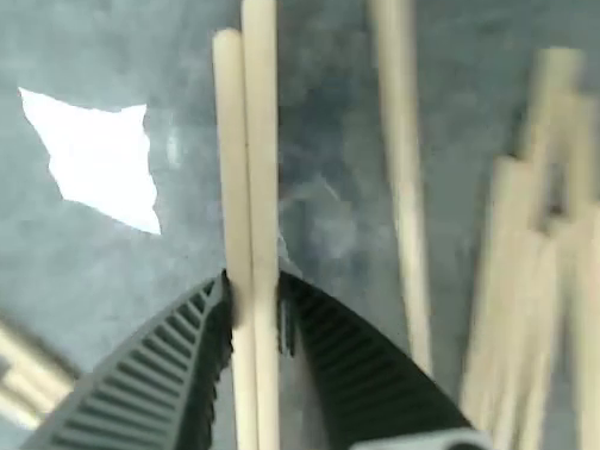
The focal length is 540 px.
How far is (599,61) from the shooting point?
125mm

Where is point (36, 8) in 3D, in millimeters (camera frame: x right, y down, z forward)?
(-56, -46, 112)

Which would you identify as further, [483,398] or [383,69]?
[483,398]

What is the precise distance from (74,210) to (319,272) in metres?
0.069

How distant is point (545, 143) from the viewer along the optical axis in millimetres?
133

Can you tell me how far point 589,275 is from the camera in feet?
0.510

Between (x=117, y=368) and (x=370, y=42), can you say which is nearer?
(x=117, y=368)

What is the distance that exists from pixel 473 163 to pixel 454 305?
48 mm

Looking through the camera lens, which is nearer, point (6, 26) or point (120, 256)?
point (6, 26)

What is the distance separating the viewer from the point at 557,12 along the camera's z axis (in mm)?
118

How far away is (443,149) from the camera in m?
0.136

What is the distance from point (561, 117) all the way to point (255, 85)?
7.5cm

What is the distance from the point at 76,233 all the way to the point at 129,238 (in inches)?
0.55

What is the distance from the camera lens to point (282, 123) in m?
0.130

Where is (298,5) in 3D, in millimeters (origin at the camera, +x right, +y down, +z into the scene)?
(0, -47, 114)

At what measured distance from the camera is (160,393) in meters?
0.090

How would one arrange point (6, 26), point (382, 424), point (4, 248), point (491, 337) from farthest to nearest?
point (491, 337) > point (4, 248) > point (6, 26) > point (382, 424)

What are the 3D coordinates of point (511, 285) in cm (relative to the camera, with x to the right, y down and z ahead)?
(6.0, 1.7, 15.6)

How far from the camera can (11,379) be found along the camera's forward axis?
17.1cm

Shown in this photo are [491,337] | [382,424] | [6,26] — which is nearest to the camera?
[382,424]

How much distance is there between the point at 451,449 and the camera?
0.256 ft

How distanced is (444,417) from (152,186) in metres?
0.089

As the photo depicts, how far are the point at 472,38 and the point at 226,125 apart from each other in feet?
0.192
